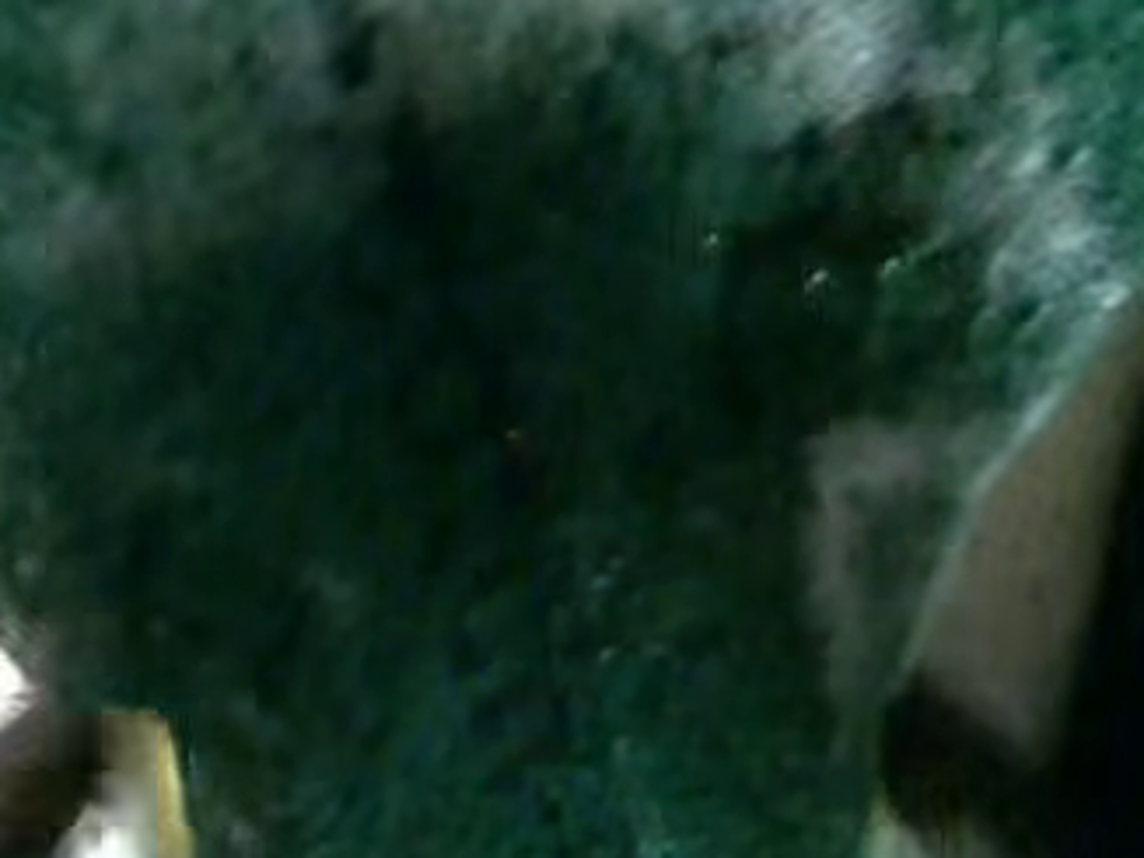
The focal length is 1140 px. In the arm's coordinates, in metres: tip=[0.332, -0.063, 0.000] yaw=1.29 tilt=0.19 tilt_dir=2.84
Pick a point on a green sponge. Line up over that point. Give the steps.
Green sponge: at (530, 355)
Going straight down, the gripper lands at: (484, 630)
Error right in the picture ≈ 0.003 m
Error up in the picture ≈ 0.032 m
Picture right, in the arm's axes = (cos(yaw), sin(yaw)) = (cos(1.29), sin(1.29)) = (0.277, 0.961)
Picture up, in the arm's axes = (-sin(yaw), cos(yaw)) = (-0.961, 0.277)
Move = error right × picture right + error up × picture up = 0.003 × (0.277, 0.961) + 0.032 × (-0.961, 0.277) = (-0.030, 0.012) m
Goal = tip + move = (0.332, -0.063) + (-0.030, 0.012) = (0.302, -0.051) m
Length of the move = √((-0.030)² + 0.012²) = 0.032 m
Lined up before the move (within 0.02 m)? 0.032 ≥ 0.02, so no
